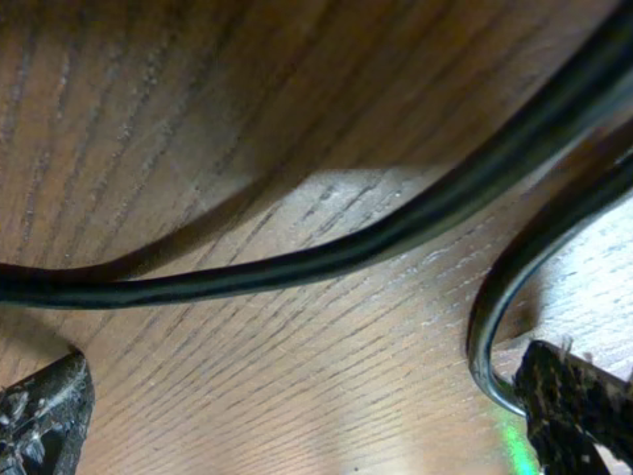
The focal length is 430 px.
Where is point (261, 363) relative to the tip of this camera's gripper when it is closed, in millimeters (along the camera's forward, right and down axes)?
(8, -8, -4)

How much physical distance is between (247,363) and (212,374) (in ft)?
0.035

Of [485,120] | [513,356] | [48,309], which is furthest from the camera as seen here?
[513,356]

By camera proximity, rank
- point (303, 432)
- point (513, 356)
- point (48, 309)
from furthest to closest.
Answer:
point (303, 432)
point (513, 356)
point (48, 309)

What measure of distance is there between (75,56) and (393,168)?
0.042m

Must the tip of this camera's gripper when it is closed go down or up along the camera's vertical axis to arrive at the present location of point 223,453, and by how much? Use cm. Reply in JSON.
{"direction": "down", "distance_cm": 4.3}

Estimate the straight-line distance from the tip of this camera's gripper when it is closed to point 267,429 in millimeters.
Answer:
52

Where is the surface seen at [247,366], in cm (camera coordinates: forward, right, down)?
(10.3, -1.7, 3.1)

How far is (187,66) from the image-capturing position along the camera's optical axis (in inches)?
1.87

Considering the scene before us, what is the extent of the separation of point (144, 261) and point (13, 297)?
0.082 ft

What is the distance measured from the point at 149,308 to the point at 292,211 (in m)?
0.038

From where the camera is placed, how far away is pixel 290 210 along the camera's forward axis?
0.065 m

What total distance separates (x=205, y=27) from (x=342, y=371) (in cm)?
8.6

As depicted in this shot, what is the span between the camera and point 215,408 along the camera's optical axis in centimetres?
12.3

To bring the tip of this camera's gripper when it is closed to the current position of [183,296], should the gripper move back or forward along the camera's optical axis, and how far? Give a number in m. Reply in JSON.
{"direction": "back", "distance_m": 0.020}

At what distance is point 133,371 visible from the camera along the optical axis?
0.103 metres

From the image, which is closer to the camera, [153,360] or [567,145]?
[567,145]

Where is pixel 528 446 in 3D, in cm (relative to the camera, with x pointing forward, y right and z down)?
(16.5, 7.9, 7.9)

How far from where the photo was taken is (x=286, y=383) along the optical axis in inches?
4.39

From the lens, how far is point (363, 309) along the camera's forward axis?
0.087 meters

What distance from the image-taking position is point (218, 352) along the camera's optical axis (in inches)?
3.82

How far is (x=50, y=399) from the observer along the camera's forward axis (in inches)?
3.09

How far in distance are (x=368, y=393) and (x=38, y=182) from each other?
0.096m

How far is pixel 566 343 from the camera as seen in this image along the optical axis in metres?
0.103

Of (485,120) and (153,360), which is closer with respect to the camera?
(485,120)

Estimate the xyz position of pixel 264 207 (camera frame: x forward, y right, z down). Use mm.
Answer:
(64, -8, -4)

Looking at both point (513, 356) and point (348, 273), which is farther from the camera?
point (513, 356)
